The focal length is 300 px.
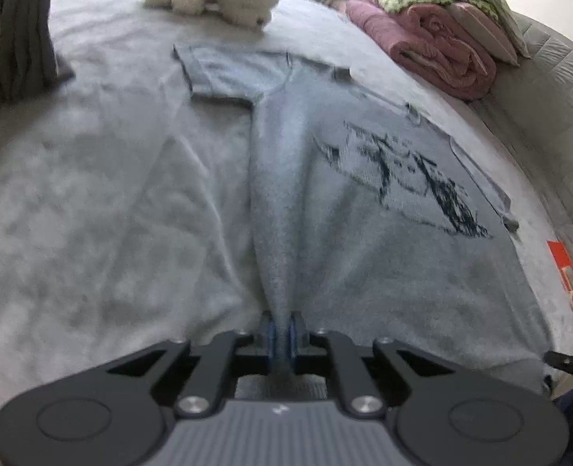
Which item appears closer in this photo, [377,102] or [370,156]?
[370,156]

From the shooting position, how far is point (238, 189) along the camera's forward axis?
0.217m

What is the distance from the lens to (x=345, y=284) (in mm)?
200

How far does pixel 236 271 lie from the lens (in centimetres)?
17.7

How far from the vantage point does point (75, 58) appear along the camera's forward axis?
23.9 centimetres

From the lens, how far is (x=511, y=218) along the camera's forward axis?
44.3 cm

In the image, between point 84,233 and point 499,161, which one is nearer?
point 84,233

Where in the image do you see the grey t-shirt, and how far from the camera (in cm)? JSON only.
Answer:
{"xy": [362, 223], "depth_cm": 24.8}

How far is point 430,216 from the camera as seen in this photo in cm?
30.6

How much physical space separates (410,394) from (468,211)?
15.15 inches

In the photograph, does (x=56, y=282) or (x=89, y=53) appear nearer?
(x=56, y=282)

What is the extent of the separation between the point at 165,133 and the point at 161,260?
4.65 inches

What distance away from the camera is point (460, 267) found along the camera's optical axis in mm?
274

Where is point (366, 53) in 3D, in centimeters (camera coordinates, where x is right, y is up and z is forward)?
(23.3, 52.0, 72.6)

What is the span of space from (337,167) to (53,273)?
0.252 meters

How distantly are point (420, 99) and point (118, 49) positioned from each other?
67.1 centimetres

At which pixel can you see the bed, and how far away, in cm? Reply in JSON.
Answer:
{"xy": [85, 207], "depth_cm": 15.8}

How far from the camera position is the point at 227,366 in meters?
0.076

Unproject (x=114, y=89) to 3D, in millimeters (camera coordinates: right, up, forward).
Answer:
(-166, 143, 230)
